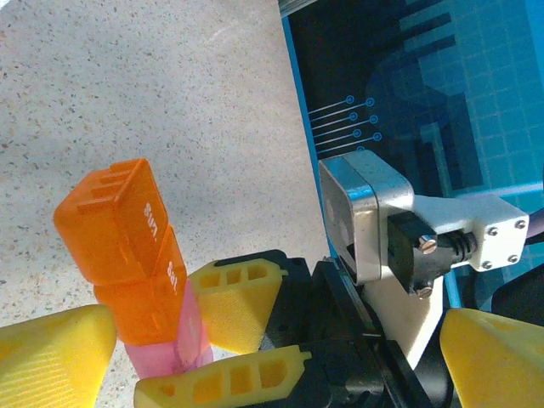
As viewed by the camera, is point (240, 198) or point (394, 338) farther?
point (240, 198)

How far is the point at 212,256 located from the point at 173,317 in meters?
0.25

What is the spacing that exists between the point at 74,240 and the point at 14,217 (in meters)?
0.16

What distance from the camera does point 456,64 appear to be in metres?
0.60

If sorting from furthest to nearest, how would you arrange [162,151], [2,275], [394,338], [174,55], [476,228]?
[174,55] > [162,151] > [2,275] > [394,338] > [476,228]

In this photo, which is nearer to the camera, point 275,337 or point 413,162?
point 275,337

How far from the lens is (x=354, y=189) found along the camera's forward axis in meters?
0.12

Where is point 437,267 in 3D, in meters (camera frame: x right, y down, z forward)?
(0.053, 0.020, 0.105)

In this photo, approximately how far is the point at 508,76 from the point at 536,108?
71 millimetres

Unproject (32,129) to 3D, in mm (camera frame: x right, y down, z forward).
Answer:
(-168, -52, 230)

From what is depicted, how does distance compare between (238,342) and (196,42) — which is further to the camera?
(196,42)

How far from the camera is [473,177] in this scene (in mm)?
602

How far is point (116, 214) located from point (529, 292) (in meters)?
0.17

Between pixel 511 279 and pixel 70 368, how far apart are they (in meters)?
0.68

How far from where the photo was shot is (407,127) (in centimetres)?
64.9

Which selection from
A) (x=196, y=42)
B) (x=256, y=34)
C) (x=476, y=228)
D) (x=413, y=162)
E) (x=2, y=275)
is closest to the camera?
(x=476, y=228)

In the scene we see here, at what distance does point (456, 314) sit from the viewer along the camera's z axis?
3.41 inches

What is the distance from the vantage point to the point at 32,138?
22.8 centimetres

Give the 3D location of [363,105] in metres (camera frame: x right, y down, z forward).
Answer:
(0.190, -0.203, 0.687)

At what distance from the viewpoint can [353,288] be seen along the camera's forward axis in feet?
0.53

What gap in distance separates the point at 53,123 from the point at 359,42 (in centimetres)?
62.1

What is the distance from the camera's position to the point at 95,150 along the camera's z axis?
269 millimetres

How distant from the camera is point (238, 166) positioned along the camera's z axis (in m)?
0.45
